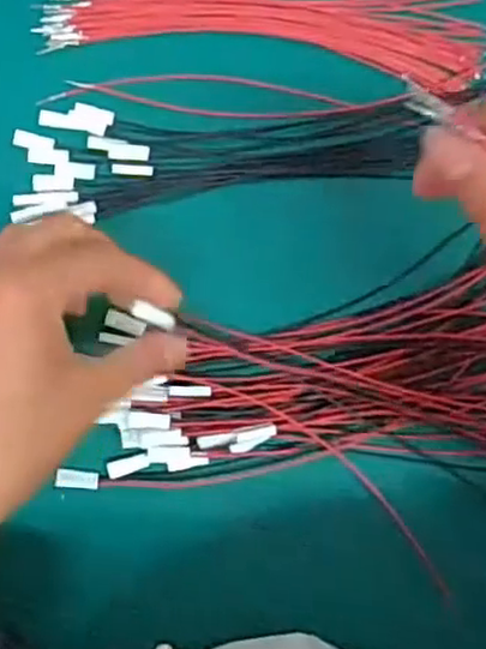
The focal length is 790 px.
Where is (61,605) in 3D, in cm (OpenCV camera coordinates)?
(-8.2, 12.4, 35.4)

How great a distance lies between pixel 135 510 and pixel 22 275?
0.468 feet

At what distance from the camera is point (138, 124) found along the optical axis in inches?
14.92

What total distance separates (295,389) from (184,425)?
55mm

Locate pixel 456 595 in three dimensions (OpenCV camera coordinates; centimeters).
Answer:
(9.4, 12.1, 38.7)

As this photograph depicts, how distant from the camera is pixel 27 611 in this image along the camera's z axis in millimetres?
345

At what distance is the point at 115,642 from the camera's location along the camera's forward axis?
0.363 meters

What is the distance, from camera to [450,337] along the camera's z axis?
1.307 ft

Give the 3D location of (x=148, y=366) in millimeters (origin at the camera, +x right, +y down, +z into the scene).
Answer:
(-39, 16, 316)

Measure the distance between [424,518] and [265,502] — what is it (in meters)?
0.073

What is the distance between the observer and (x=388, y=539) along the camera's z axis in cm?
39.6

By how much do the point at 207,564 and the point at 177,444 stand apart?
0.064 meters

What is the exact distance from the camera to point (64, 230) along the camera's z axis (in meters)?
0.320

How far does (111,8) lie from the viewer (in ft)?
1.226

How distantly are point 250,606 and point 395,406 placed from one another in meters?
0.117

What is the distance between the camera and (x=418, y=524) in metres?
0.392

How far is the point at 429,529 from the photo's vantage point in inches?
15.38

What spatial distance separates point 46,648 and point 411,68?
0.323 m
